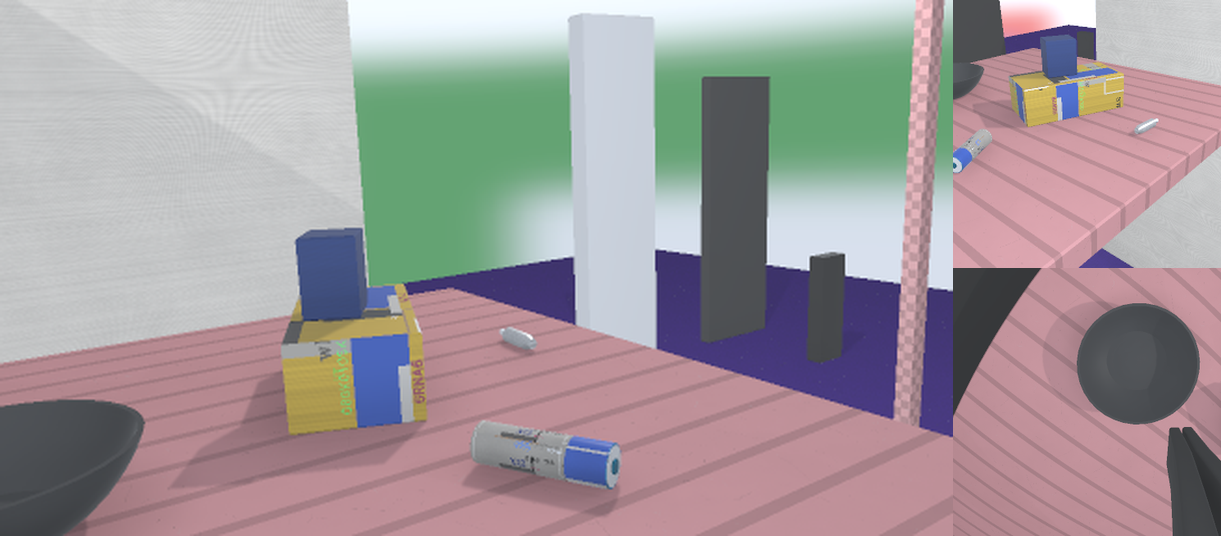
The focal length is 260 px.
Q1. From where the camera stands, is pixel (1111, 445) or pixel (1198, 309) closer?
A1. pixel (1198, 309)

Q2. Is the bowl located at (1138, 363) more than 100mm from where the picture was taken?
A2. yep

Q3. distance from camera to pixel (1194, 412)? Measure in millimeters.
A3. 315mm

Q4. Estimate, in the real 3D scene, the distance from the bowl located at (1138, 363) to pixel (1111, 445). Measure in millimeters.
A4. 117mm

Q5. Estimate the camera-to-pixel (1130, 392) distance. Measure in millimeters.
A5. 309mm

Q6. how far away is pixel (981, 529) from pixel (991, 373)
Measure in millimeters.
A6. 316mm

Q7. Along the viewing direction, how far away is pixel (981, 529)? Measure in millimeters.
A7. 431mm

